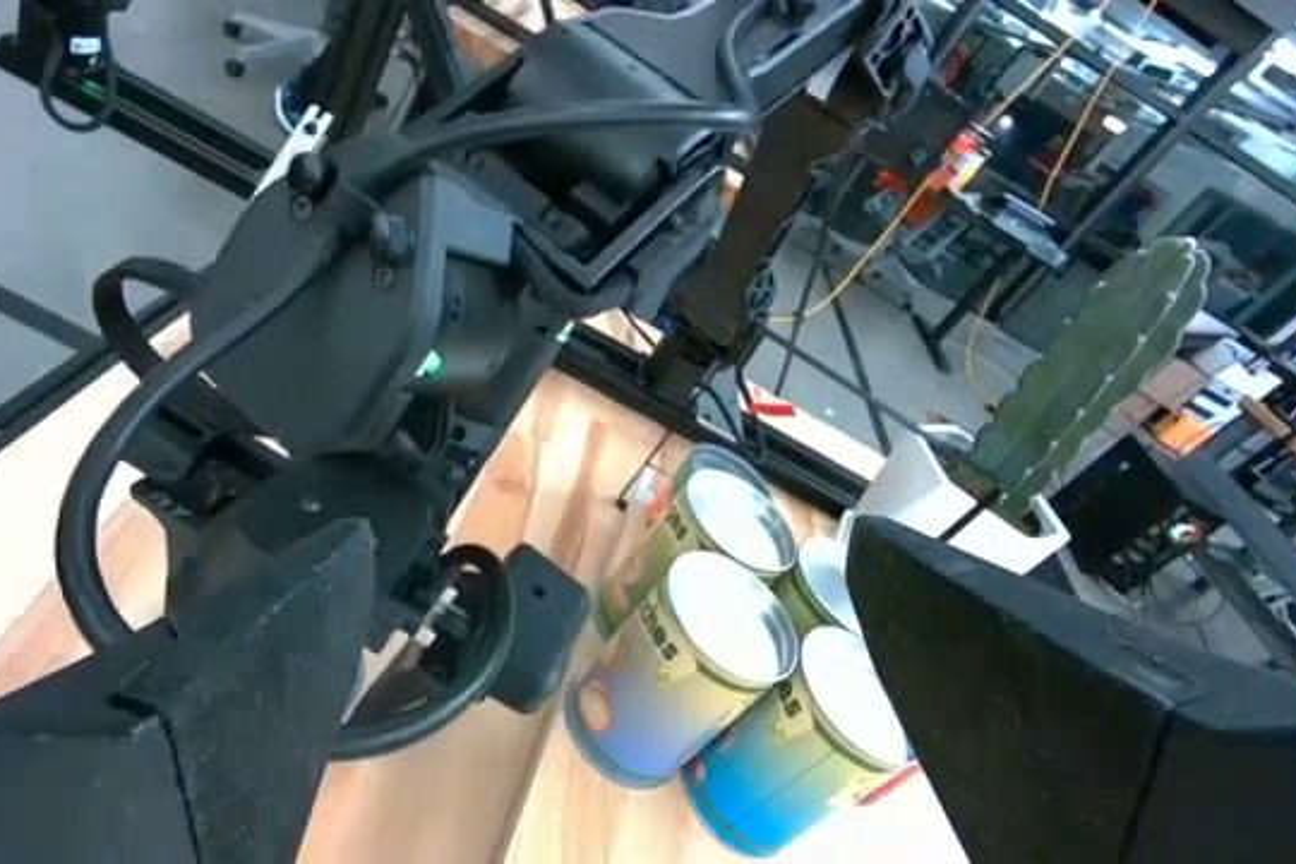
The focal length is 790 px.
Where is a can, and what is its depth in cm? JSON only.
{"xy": [697, 656], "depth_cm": 32.4}
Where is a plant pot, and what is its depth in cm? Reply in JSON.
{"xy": [910, 495], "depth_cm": 60.1}
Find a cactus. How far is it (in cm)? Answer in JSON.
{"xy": [1119, 339], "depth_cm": 51.5}
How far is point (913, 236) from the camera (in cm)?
420.7
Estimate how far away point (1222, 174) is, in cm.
394.9
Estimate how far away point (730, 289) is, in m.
0.625
